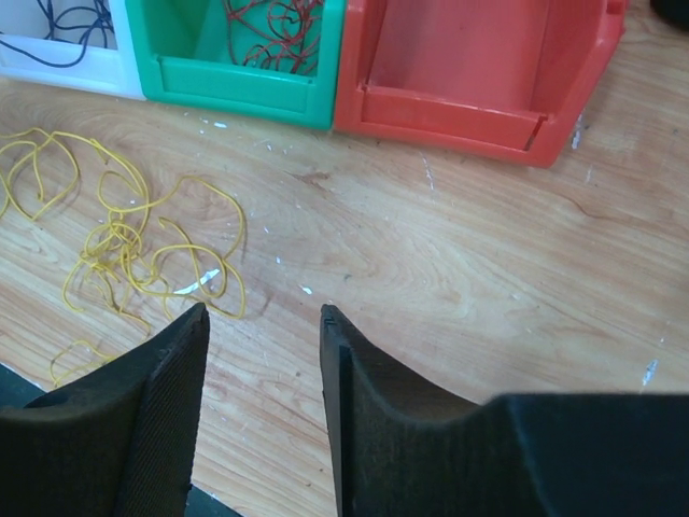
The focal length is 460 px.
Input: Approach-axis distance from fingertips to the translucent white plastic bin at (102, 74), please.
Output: 191 mm from the fingertips.
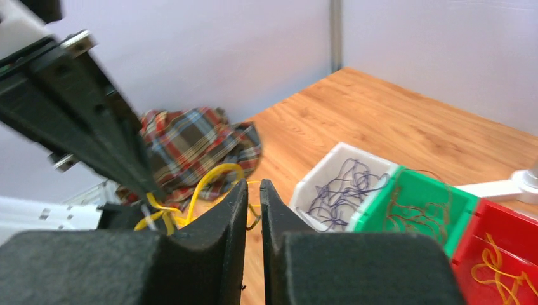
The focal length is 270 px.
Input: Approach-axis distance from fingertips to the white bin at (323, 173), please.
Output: 224 mm from the fingertips.
